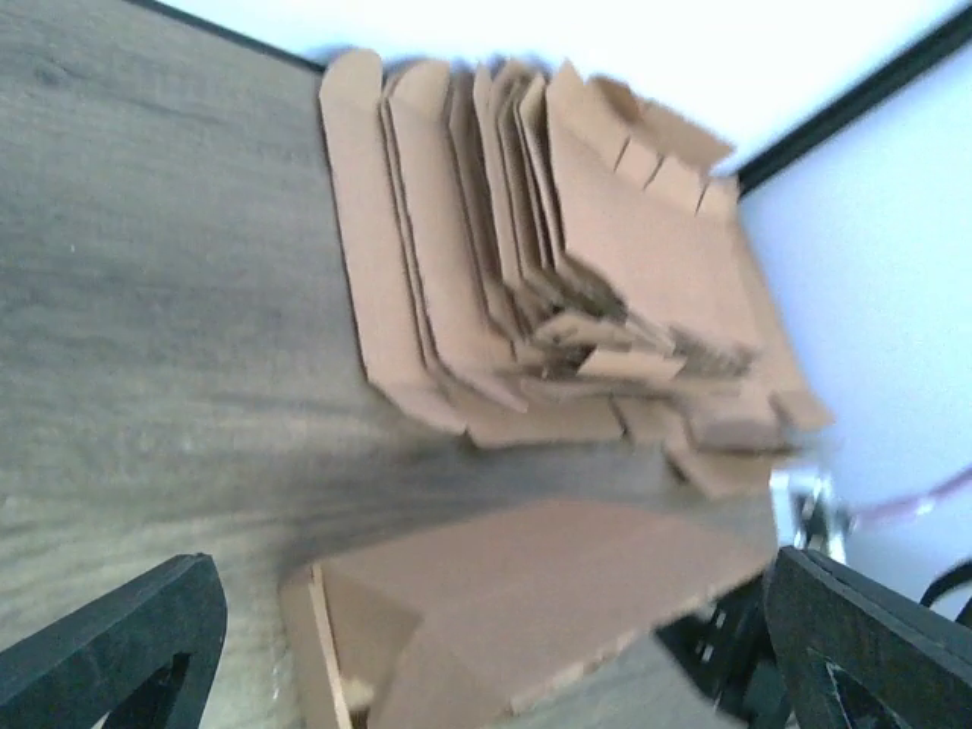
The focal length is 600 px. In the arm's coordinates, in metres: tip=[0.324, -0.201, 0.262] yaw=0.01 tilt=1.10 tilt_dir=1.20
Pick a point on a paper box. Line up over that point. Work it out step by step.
Paper box: pixel (450, 626)
Where the gripper would land: (173, 676)
Offset right in the picture ≈ 0.062 m
Offset up in the picture ≈ 0.011 m
Picture right, in the arm's axes = (cos(yaw), sin(yaw)) = (cos(0.01), sin(0.01)) = (1.000, 0.010)
Picture up, in the arm's axes = (-sin(yaw), cos(yaw)) = (-0.010, 1.000)
Move = offset right * picture right + offset up * picture up = 0.062 * (1.000, 0.010) + 0.011 * (-0.010, 1.000) = (0.062, 0.012) m
New position = tip + move = (0.324, -0.201) + (0.062, 0.012) = (0.386, -0.189) m
Distance to move = sqrt(0.062^2 + 0.012^2) = 0.063 m
Lined up to begin with (within 0.02 m)? 0.063 >= 0.02, so no
